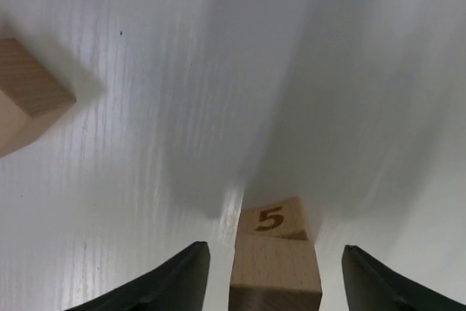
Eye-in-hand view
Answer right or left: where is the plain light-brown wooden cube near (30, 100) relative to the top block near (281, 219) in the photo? Left.
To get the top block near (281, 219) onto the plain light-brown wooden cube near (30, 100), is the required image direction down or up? Up.
